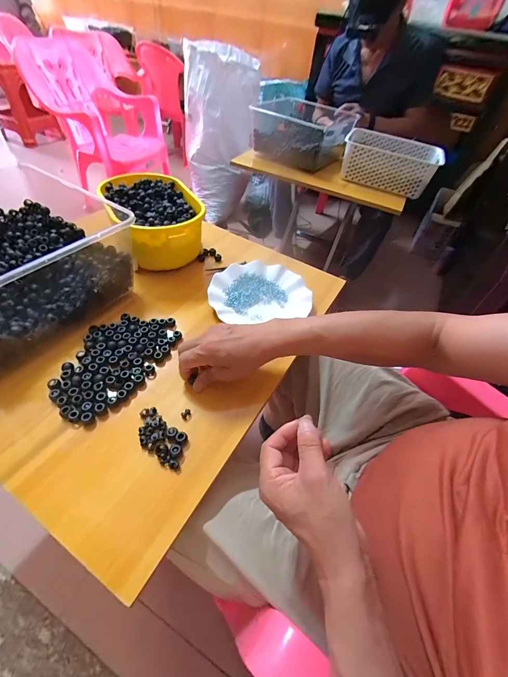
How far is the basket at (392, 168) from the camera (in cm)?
102.6
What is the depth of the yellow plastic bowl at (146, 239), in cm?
59.5
